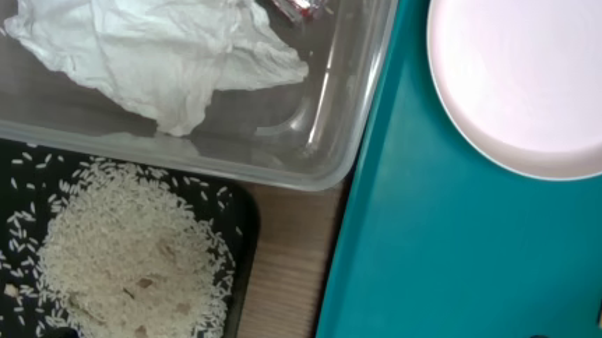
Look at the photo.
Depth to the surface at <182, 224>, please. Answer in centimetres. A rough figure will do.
31 cm.
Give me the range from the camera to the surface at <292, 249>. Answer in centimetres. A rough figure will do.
The depth is 32 cm.
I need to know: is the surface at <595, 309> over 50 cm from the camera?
nope
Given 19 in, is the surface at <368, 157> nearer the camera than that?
yep
